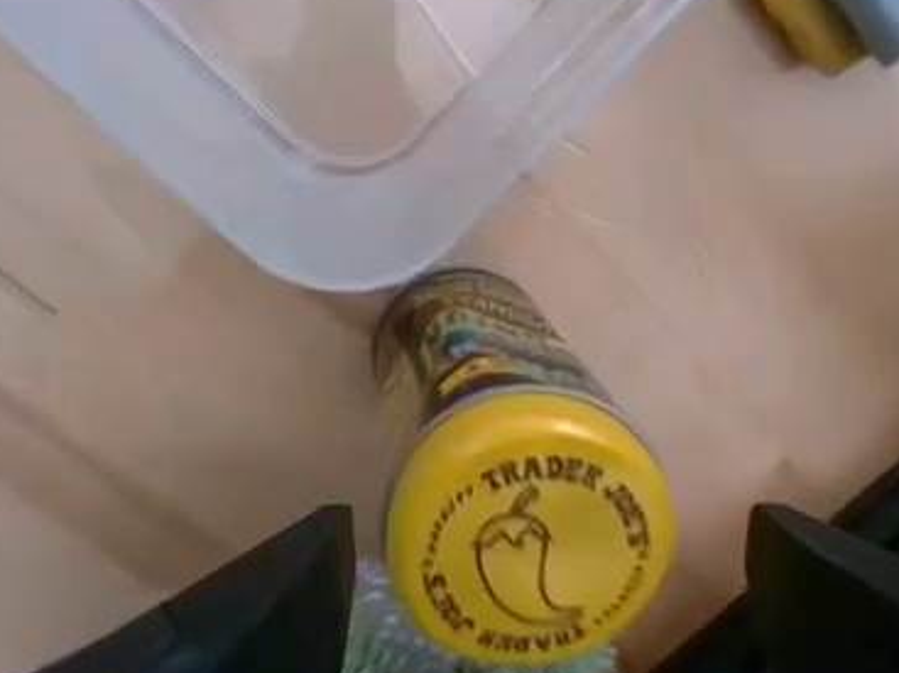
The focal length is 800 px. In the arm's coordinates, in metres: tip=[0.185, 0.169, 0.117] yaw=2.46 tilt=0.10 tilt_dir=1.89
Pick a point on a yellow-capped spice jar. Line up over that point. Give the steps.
Yellow-capped spice jar: at (518, 515)
Going straight down, the gripper lands at: (545, 474)
Gap right in the image ≈ -0.005 m
Gap up in the image ≈ -0.007 m
Image right, in the arm's axes = (cos(yaw), sin(yaw)) = (cos(2.46), sin(2.46)) = (-0.777, 0.630)
Image up, in the arm's axes = (-sin(yaw), cos(yaw)) = (-0.630, -0.777)
Move = gap right × image right + gap up × image up = -0.005 × (-0.777, 0.630) + (-0.007) × (-0.630, -0.777) = (0.008, 0.002) m
Goal = tip + move = (0.185, 0.169) + (0.008, 0.002) = (0.193, 0.171) m
Distance to move = √(0.008² + 0.002²) = 0.008 m
Lined up already (within 0.02 m)? 0.008 < 0.02, so yes
